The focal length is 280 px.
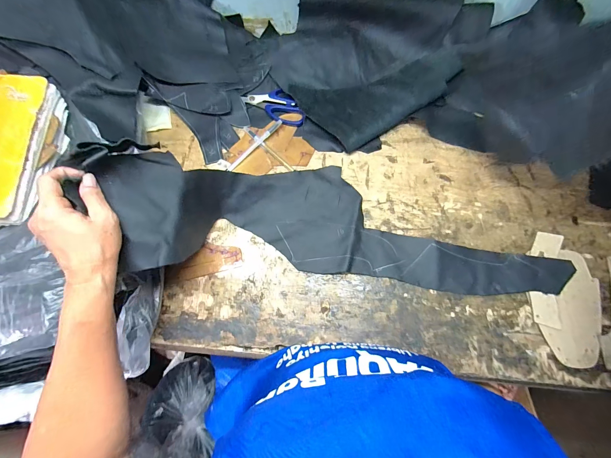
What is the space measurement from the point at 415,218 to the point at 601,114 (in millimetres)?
237

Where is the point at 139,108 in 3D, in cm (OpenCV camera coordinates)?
(-31.2, -22.7, 52.9)

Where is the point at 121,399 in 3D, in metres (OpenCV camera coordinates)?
(-0.189, 0.176, 0.290)

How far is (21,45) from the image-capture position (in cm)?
40.1

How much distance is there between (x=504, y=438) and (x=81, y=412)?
0.351 m

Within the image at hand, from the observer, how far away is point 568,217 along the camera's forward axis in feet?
1.497

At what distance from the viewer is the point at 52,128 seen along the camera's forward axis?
0.384 metres

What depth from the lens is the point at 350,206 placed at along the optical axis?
0.470m

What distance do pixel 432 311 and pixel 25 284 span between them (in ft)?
1.732

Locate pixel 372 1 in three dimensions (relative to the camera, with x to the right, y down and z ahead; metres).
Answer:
(0.126, -0.427, 0.528)

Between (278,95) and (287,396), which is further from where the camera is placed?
(278,95)

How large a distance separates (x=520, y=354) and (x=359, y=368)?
0.260 meters

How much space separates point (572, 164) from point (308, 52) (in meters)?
0.451

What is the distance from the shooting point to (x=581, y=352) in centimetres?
39.3

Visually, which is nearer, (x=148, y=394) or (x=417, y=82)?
(x=417, y=82)

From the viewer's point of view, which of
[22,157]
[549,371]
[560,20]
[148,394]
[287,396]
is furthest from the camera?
[148,394]

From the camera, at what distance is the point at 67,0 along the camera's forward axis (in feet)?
1.351

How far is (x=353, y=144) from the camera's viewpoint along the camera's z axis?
482mm

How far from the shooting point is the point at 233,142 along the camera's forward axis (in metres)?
0.525

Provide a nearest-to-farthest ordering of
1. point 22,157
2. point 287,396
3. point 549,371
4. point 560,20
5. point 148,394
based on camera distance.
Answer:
point 287,396
point 22,157
point 549,371
point 560,20
point 148,394

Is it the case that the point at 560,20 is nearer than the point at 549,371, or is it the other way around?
the point at 549,371

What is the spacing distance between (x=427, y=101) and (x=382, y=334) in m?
0.391

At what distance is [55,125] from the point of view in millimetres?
389
